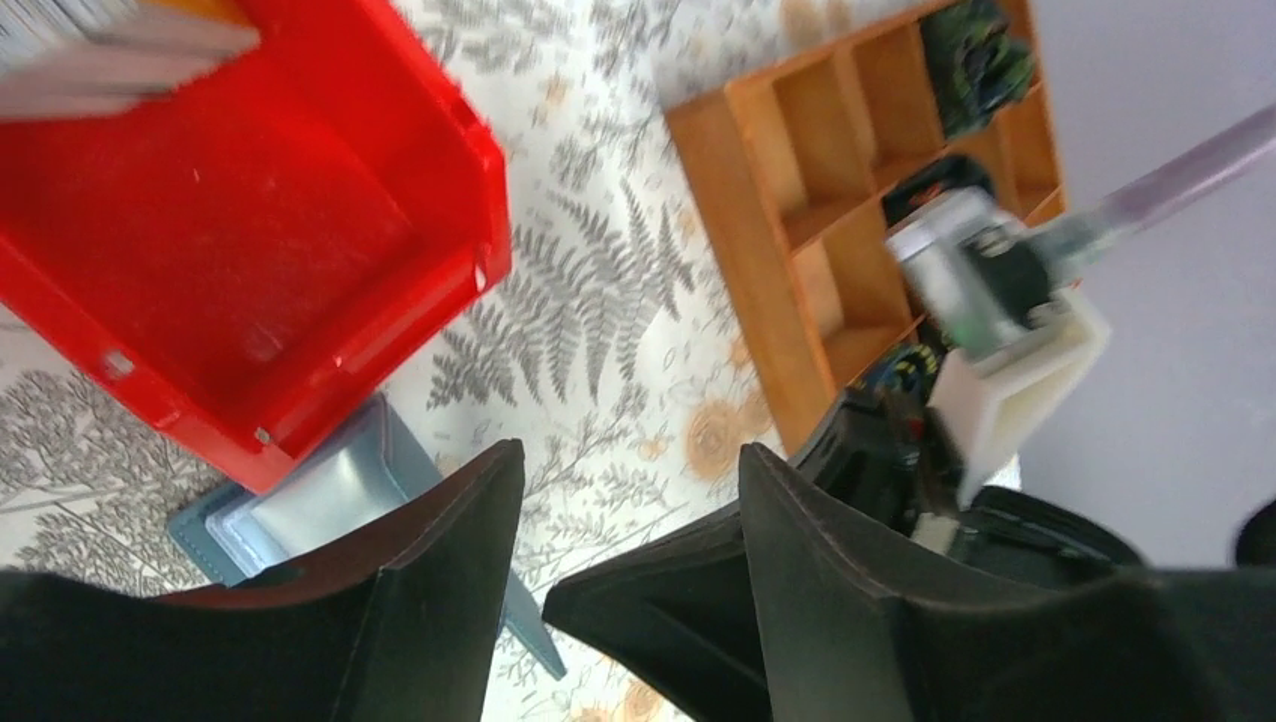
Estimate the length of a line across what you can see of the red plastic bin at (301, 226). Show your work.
Real size ~ 11.8 cm
Edge pixels: (73, 363), (423, 46)
Size in pixels = sqrt((423 - 73)**2 + (363 - 46)**2) = 472 px
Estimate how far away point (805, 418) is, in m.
0.375
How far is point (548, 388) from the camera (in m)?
0.302
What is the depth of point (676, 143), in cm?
34.0
